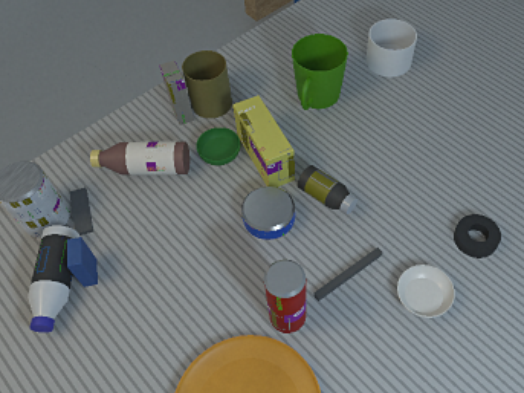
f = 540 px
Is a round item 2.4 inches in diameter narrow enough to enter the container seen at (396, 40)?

yes

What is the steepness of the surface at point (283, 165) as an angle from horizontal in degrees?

approx. 90 deg

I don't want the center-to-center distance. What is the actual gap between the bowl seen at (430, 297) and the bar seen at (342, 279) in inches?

approx. 1.9 inches

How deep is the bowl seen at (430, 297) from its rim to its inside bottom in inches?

approx. 0.7 inches

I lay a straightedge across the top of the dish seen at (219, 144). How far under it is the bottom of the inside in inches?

approx. 0.7 inches

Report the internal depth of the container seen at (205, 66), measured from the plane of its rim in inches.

approx. 3.4 inches

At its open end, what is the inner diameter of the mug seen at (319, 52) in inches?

approx. 3.7 inches

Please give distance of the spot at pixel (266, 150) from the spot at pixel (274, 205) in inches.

approx. 3.5 inches

